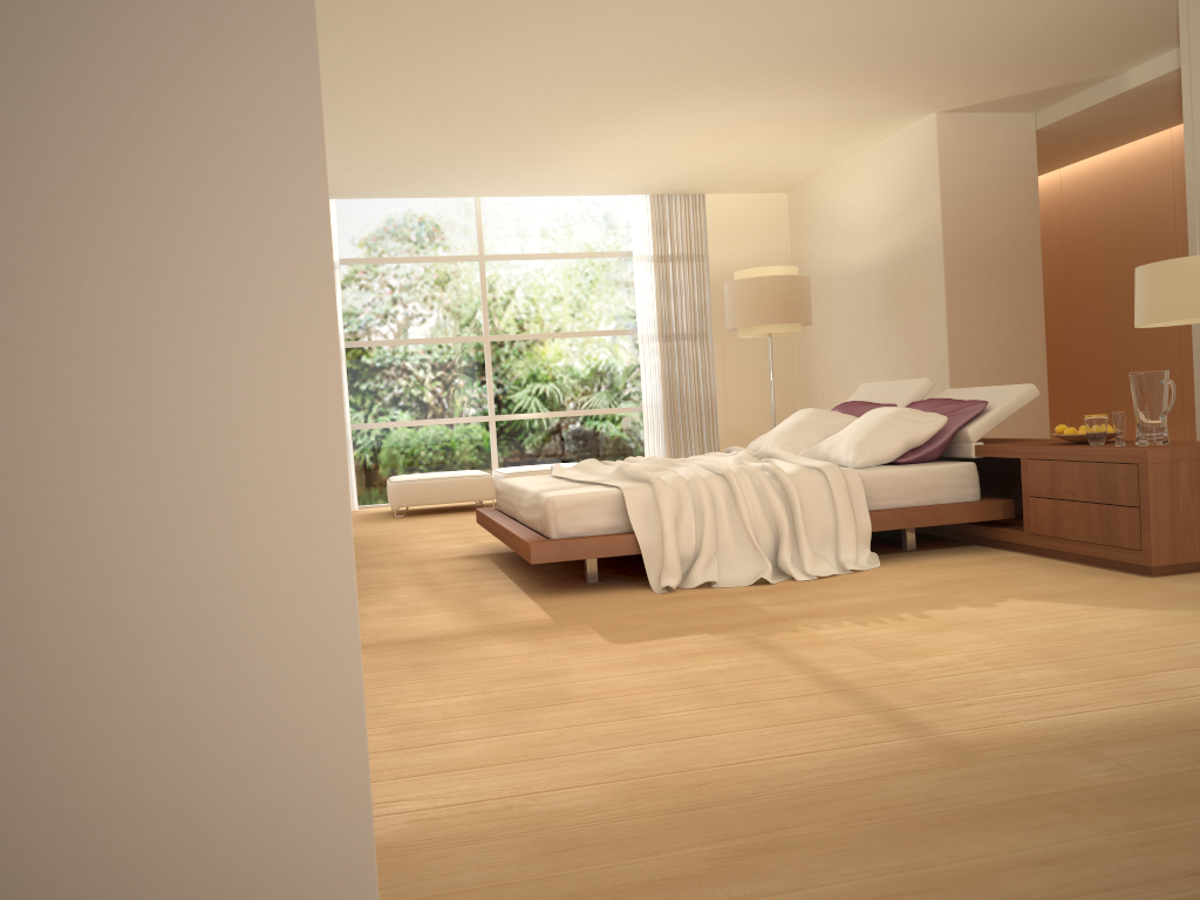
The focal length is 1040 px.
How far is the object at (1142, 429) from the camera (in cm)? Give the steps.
Edges: (1137, 409), (1139, 446)
True size ≈ 16.3 cm
Apparent size = √((1139 − 1137)² + (446 − 409)²) = 37 px
Distance from the camera = focal length × true size / apparent size = 1040 × 16.3 / 37 = 458.2 cm
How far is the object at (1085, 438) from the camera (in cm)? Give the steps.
Edges: (1054, 437), (1115, 434)
True size ≈ 29.9 cm
Apparent size = √((1115 − 1054)² + (437 − 434)²) = 61 px
Distance from the camera = focal length × true size / apparent size = 1040 × 29.9 / 61 = 509.8 cm
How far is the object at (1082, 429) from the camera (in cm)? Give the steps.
Edges: (1055, 428), (1115, 428)
True size ≈ 29.1 cm
Apparent size = 1115 − 1055 = 60 px
Distance from the camera = focal length × true size / apparent size = 1040 × 29.1 / 60 = 504.4 cm
